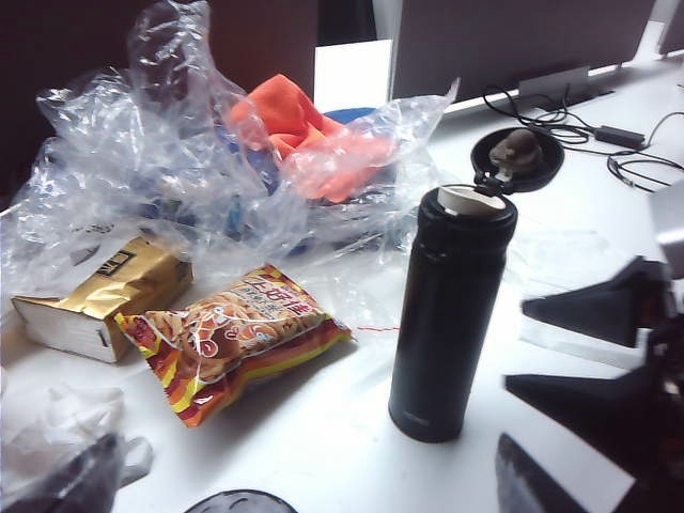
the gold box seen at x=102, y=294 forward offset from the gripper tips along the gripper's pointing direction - 30.0 centimetres
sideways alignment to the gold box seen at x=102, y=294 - left 21.7 centimetres
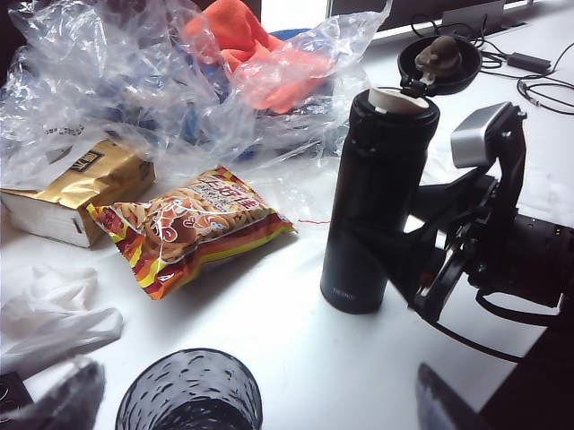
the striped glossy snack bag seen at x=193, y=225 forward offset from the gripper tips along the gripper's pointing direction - 26.1 centimetres
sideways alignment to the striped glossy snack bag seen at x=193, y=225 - left 8.7 centimetres
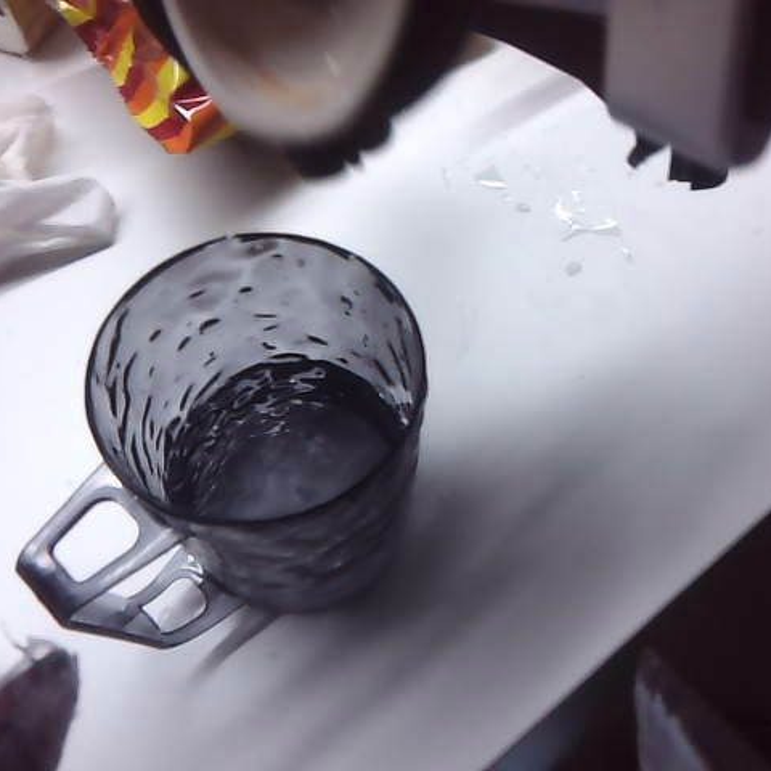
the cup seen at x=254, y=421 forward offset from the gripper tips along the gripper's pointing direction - 14.1 centimetres
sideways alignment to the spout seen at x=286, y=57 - left 1.1 centimetres
